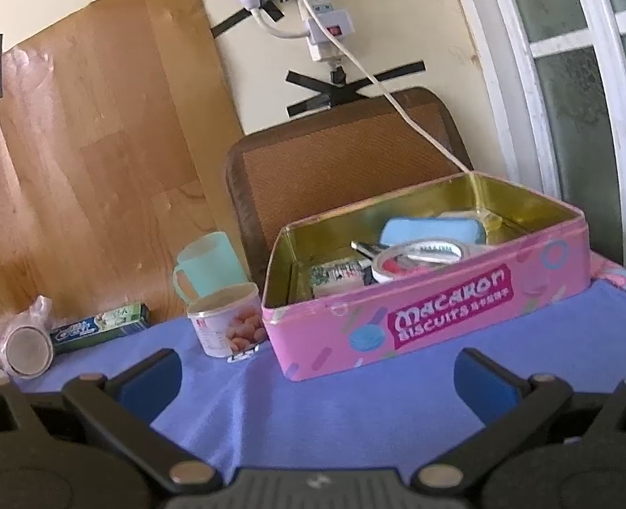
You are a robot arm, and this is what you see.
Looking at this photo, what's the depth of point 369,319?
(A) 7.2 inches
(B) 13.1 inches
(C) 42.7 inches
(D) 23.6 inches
B
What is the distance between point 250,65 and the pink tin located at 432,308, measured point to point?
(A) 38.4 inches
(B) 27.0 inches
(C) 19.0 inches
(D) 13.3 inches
C
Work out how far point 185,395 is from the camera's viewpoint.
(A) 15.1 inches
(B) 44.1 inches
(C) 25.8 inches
A
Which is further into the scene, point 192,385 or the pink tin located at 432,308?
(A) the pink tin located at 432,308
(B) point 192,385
B
